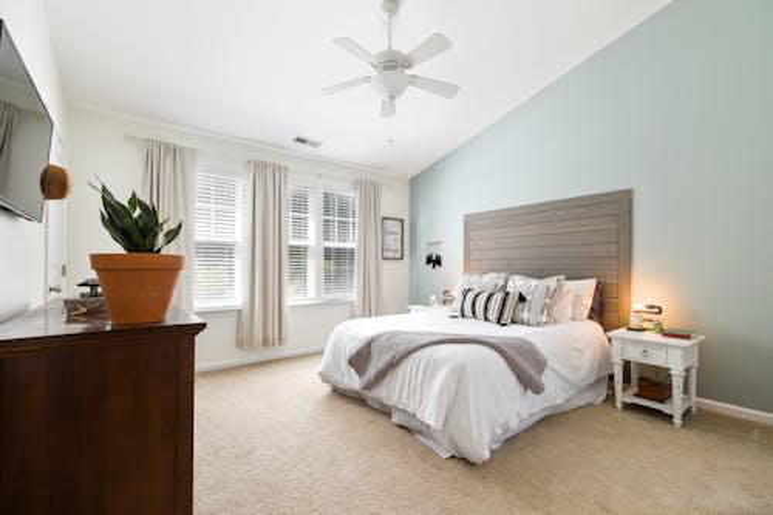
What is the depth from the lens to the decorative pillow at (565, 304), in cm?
311.1
